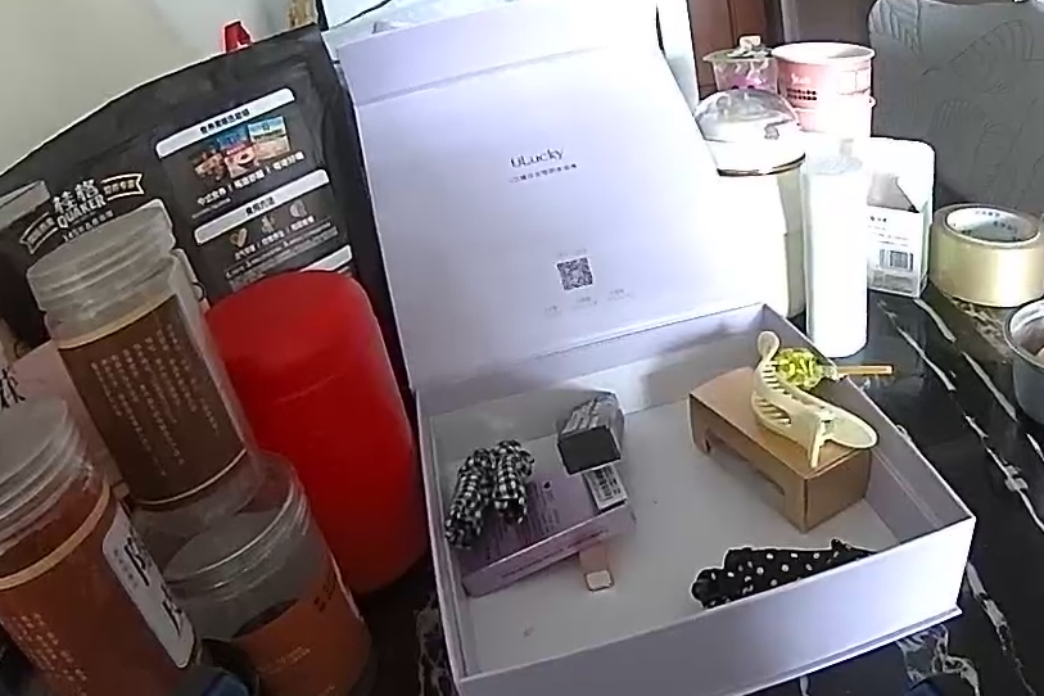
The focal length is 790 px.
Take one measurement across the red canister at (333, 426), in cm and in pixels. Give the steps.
Real size ≈ 16.5 cm
Opposite edges: (273, 276), (395, 579)
Size in the image = √((395 − 273)² + (579 − 276)²) = 327 px
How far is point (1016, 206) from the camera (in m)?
0.666
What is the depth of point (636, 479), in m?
0.437
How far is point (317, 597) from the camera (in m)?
0.309
